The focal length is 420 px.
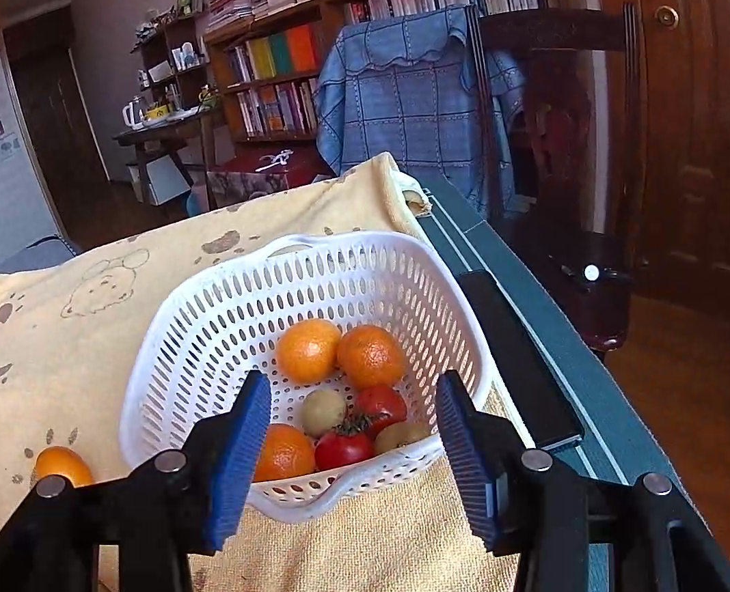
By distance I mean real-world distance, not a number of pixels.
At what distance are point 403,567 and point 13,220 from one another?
12.595 feet

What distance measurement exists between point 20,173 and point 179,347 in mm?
3688

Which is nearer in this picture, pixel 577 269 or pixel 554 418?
pixel 554 418

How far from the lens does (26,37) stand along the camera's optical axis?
2.87m

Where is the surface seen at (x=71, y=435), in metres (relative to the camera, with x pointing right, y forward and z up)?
(-0.216, 0.245, -0.107)

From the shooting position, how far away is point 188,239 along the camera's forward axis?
1.463 feet

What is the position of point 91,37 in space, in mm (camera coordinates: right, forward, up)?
(-2860, 3089, 2684)

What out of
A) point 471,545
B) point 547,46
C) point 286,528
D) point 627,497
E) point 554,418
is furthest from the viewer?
point 547,46

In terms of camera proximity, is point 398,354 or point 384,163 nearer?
point 398,354

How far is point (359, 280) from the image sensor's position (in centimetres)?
27.3

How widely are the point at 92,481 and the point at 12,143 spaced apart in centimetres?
372.0

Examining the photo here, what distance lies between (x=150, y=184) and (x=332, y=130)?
215.5 centimetres

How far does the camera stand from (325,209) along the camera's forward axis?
1.403 feet

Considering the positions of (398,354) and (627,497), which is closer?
(627,497)

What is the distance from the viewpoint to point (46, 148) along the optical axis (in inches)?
141.60

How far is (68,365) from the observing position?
11.99 inches

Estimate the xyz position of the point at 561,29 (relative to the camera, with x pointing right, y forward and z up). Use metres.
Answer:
(0.434, 0.703, 0.570)

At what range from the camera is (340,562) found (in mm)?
167

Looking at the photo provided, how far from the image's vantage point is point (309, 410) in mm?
218

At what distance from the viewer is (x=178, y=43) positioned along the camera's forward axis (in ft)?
6.52

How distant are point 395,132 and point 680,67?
0.88 metres

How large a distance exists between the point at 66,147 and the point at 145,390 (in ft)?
17.50

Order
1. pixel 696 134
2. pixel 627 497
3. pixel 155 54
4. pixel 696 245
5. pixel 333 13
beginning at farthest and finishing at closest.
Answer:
pixel 155 54 → pixel 333 13 → pixel 696 245 → pixel 696 134 → pixel 627 497
